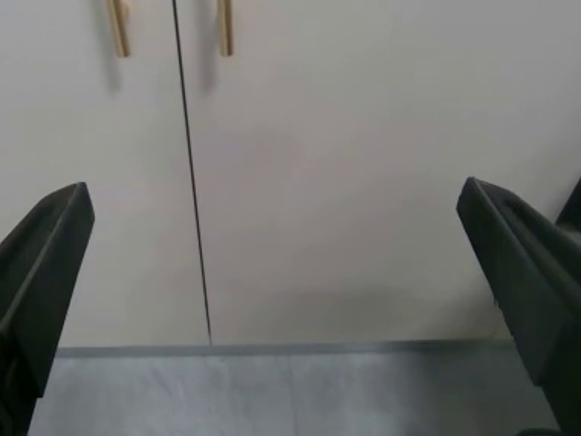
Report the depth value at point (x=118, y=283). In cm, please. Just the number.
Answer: 57.8
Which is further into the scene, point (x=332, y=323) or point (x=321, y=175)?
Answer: point (x=332, y=323)
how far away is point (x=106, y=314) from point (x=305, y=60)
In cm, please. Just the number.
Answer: 40.8
